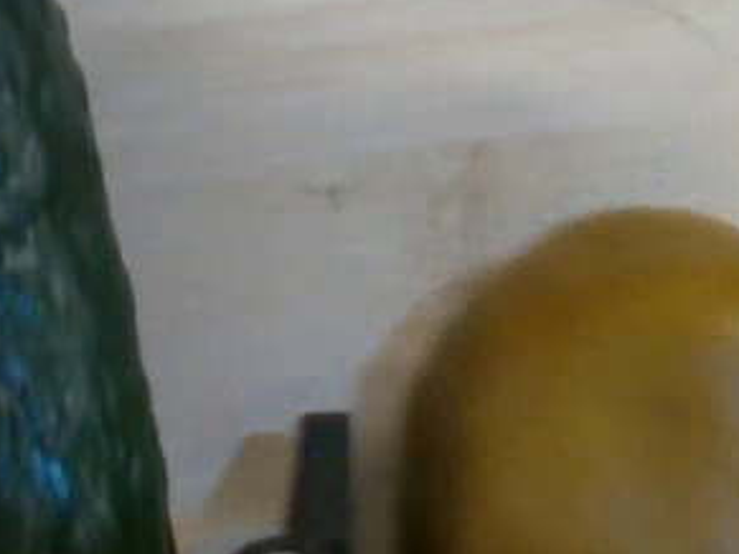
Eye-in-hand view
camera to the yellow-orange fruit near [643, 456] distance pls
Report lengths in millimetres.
158 mm
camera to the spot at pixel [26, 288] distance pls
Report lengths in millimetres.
188 mm
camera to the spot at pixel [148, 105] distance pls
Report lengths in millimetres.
230 mm
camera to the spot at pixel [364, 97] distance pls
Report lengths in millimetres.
235 mm
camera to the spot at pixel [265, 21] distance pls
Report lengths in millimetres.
235 mm
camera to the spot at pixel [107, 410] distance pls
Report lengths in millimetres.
189 mm
